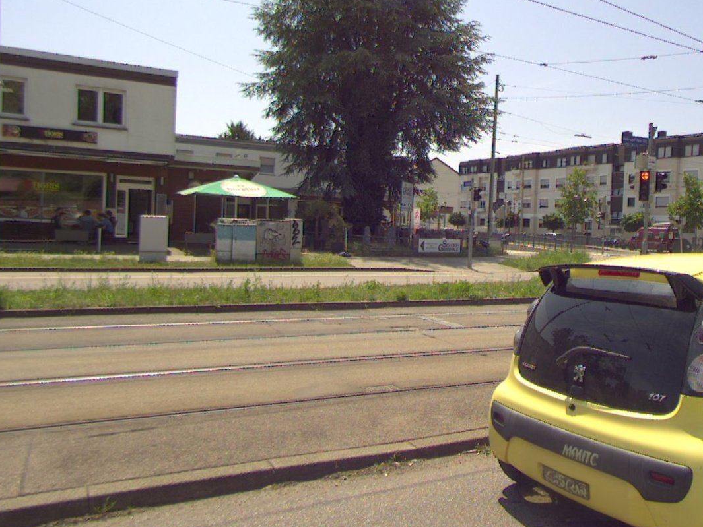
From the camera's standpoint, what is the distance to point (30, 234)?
27.3 metres

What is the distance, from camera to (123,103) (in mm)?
26361

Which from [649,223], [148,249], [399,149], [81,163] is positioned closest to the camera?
[148,249]

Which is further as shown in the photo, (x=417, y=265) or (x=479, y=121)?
(x=479, y=121)

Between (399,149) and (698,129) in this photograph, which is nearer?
(399,149)

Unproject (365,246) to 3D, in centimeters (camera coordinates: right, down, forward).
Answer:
(66, -71, 2829)

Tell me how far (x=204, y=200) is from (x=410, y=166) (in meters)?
13.8

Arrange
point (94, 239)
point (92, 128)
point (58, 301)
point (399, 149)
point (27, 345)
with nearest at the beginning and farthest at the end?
1. point (27, 345)
2. point (58, 301)
3. point (94, 239)
4. point (92, 128)
5. point (399, 149)

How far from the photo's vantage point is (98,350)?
742 cm

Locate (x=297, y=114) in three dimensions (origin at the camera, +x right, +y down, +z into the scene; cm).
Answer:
(-296, -813, 3725)

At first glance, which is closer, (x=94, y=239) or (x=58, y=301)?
(x=58, y=301)

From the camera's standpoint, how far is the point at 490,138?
43562 mm

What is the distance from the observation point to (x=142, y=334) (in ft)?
27.5

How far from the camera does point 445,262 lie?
25.4 meters

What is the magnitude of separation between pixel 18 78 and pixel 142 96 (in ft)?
13.5

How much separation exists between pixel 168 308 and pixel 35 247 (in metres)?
14.6

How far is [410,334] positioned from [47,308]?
5.16 meters

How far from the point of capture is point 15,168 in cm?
3132

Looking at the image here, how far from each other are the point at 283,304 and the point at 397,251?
57.2ft

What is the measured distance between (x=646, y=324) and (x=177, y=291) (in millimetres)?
9241

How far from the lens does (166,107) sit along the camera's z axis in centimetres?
2695

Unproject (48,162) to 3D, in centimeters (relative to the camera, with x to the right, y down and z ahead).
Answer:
(-1187, -387, 2734)

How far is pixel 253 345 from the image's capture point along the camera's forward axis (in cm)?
793
